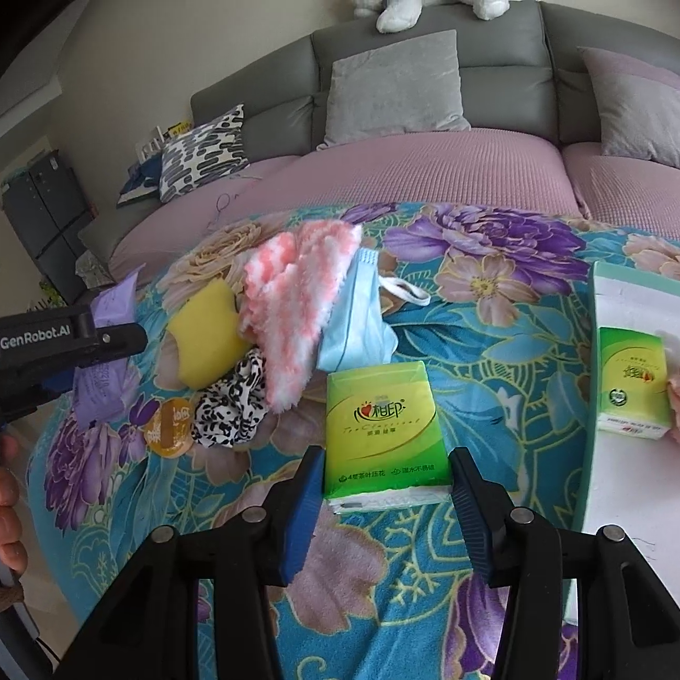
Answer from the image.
> A curtain drawn sideways across the camera's view hides the green tissue pack sooner than the leopard scrunchie. Was it drawn from the right or left? Answer in JSON.
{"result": "right"}
> Bucketing x into two bins where bin 0 is the right half, which does the leopard scrunchie fall in, column 0 or column 1? Answer in JSON.
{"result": "column 1"}
> In image pixel coordinates, with x growing rightward, does the yellow sponge have a larger x value than the blue face mask? Answer in JSON.
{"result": "no"}
> Leave the leftmost of the two items and take the other. Which one gets taken, the blue face mask or the yellow sponge? Answer in JSON.
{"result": "the blue face mask"}
> Suppose you skip the leopard scrunchie except when it is nearer the camera than the yellow sponge. Do you skip the leopard scrunchie? Answer in JSON.
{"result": "no"}
